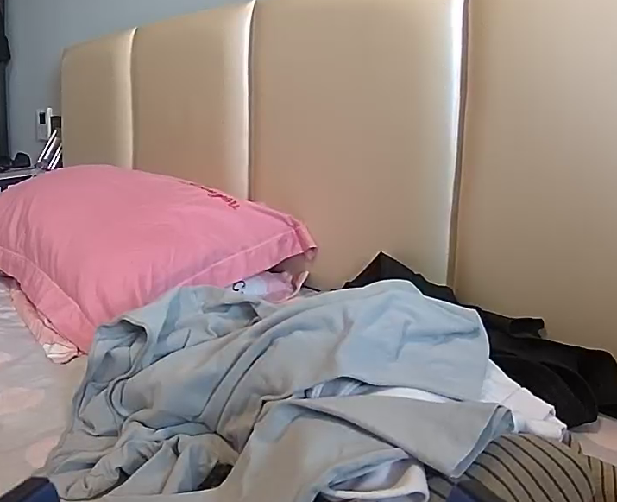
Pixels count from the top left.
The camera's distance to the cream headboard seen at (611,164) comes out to 705 millimetres.
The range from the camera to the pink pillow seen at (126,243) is 976 millimetres.
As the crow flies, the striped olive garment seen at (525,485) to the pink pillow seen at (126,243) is 734 millimetres.
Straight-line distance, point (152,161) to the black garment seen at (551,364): 1050 millimetres.
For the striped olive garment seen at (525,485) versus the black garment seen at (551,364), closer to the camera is the striped olive garment.
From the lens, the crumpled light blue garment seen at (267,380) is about 508 millimetres away.
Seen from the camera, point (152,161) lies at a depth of 1459 millimetres.
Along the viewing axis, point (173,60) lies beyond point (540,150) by 577 millimetres.
